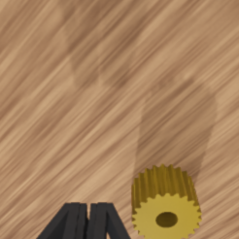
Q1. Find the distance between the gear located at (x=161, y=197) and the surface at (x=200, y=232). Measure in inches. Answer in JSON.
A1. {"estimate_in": 1.5}

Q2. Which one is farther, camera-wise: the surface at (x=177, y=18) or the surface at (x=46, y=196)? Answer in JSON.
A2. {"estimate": "surface at (x=46, y=196)"}

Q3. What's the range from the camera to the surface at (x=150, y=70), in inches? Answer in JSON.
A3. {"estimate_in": 3.8}

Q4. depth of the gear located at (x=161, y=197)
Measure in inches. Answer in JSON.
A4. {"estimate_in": 3.9}

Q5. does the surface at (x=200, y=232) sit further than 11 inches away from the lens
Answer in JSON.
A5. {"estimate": false}

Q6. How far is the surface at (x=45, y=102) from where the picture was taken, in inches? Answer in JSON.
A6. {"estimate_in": 4.0}

